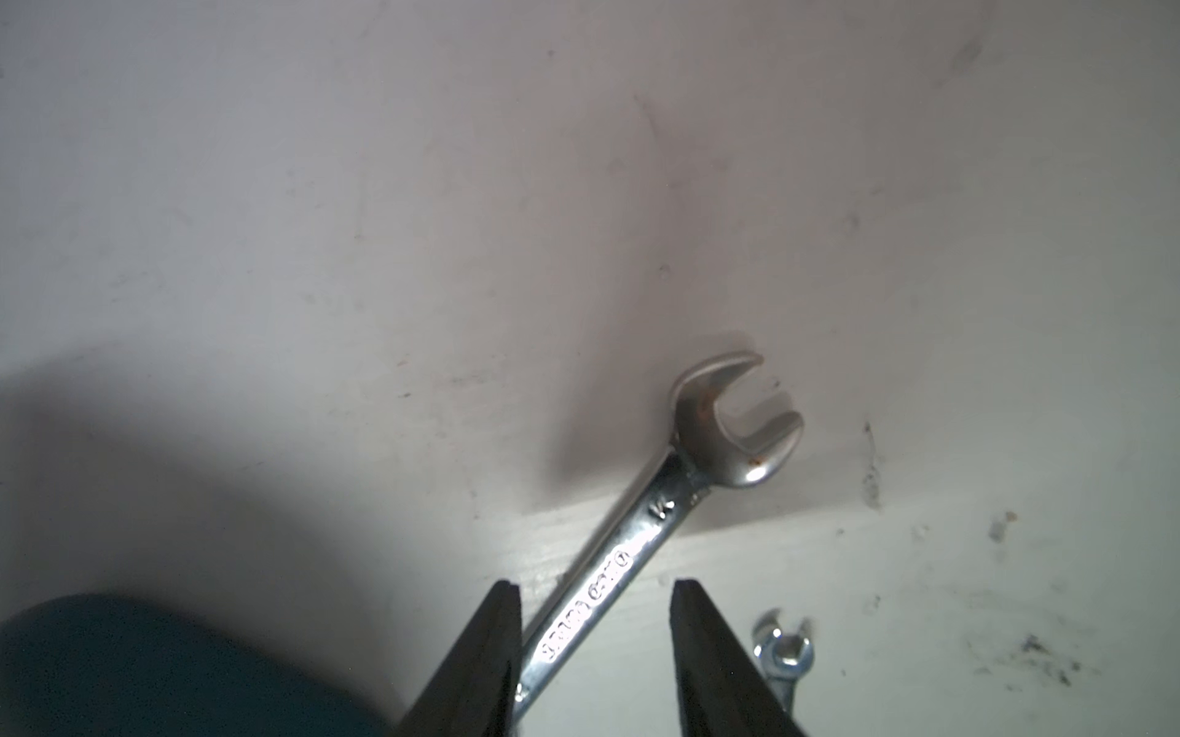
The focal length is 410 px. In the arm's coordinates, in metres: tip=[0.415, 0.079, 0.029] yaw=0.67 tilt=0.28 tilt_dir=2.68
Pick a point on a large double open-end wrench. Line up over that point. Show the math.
Large double open-end wrench: at (707, 456)
Going straight down, the gripper lands at: (603, 546)
Offset right in the picture ≈ 0.025 m
Offset up in the picture ≈ 0.027 m
Picture right, in the arm's axes = (cos(yaw), sin(yaw)) = (cos(0.67), sin(0.67)) = (0.784, 0.621)
Picture up, in the arm's axes = (-sin(yaw), cos(yaw)) = (-0.621, 0.784)
Move = offset right × picture right + offset up × picture up = 0.025 × (0.784, 0.621) + 0.027 × (-0.621, 0.784) = (0.003, 0.037) m
Goal = tip + move = (0.415, 0.079) + (0.003, 0.037) = (0.418, 0.116) m
Distance to move = √(0.003² + 0.037²) = 0.037 m
Lined up before moving (within 0.02 m)? 0.037 ≥ 0.02, so no
